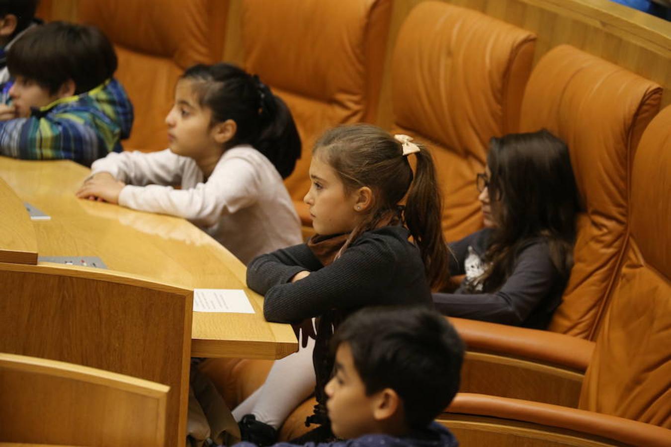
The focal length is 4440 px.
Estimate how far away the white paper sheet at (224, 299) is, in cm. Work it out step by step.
Edge pixels: (193, 300), (250, 301)
True size ≈ 11.6 cm
Size in the image = √((250 - 193)² + (301 - 300)²) = 57 px
Distance = focal length · true size / size in the image = 4440 · 11.6 / 57 = 903.6 cm
